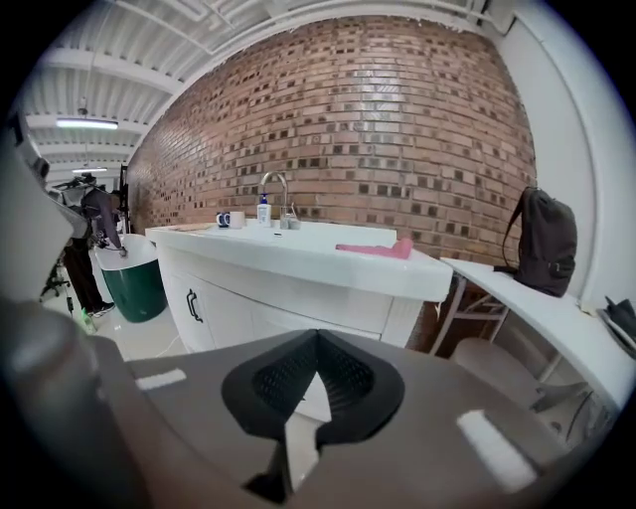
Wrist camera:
Please estimate how far pixel (246,174) lies from the cabinet at (214,299). Answer: ~76.4 centimetres
From the camera, how far is pixel (218,285)? Answer: ~36.1 centimetres
Pixel (359,194) is how far from the camera? Answer: ~65.5 centimetres
In this picture, how far from the camera is the cabinet at (214,299)? Answer: ~38.6 centimetres
